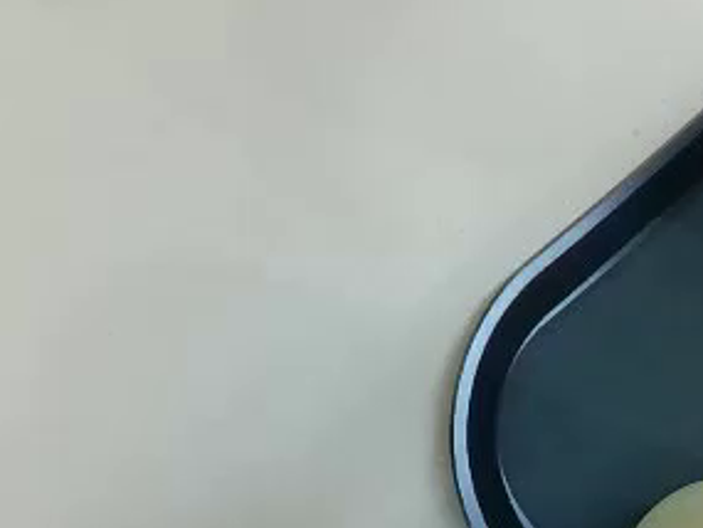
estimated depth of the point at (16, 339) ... 0.25 m
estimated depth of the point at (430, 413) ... 0.24 m
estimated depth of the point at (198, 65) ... 0.27 m
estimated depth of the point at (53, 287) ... 0.25 m
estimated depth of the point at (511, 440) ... 0.24 m
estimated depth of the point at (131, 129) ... 0.26 m
